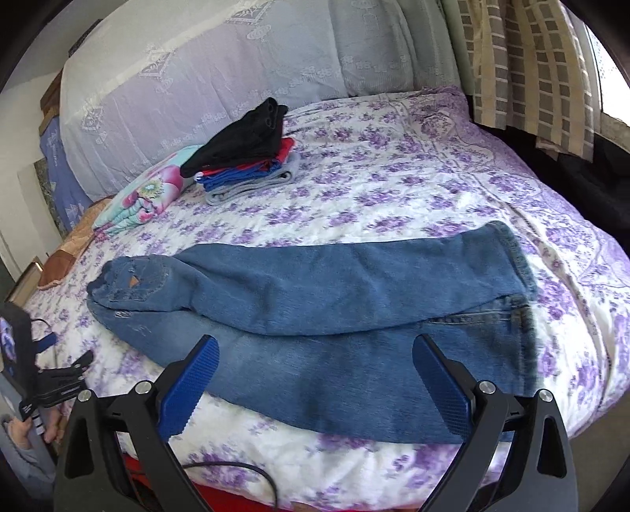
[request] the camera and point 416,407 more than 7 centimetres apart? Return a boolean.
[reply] true
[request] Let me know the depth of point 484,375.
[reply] 12.9 centimetres
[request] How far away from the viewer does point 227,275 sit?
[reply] 27.9 centimetres
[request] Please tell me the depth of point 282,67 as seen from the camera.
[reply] 62.3 centimetres
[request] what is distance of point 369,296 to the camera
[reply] 21.8 centimetres
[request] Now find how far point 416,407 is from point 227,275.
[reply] 24.3 centimetres
